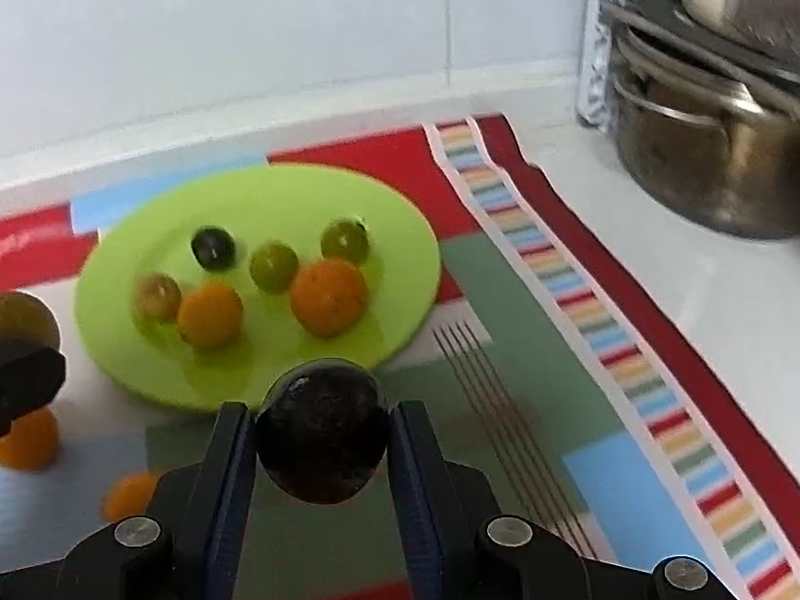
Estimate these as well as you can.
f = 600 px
<question>how far away is the green plate from the camera in this shot
Roughly is fine.</question>
<answer>Roughly 41cm</answer>
<question>Which is nearer to us in this shot, the smaller orange located at (28, 446) or the dark fruit located at (320, 429)?</question>
<answer>The dark fruit</answer>
<question>Is the dark fruit located at (320, 429) small enough across to fit a 4.6cm opening? (Y/N)</question>
<answer>Y</answer>
<question>The green plate located at (271, 200) is how far from the smaller orange located at (28, 446)? Roughly is fine.</question>
<answer>Roughly 23cm</answer>
